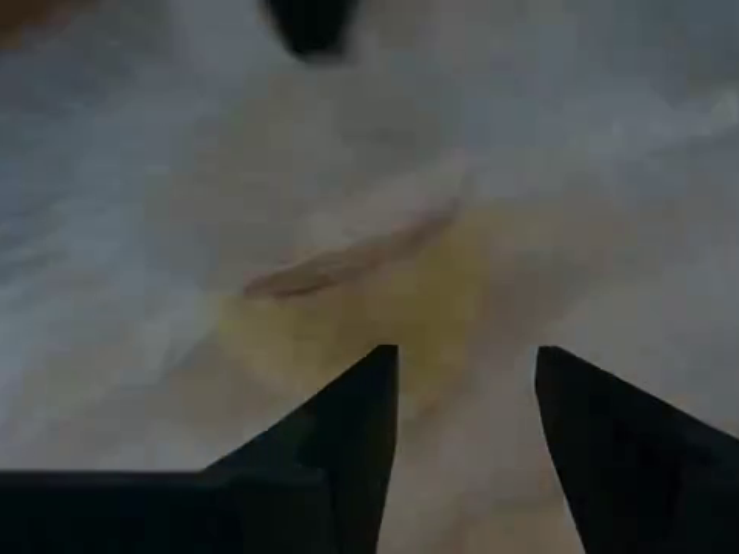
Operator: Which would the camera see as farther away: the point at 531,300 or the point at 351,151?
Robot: the point at 351,151
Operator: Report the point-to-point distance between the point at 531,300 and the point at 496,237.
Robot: 38 millimeters
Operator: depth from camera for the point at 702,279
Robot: 193 millimeters
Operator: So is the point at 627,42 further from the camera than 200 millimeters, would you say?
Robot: yep
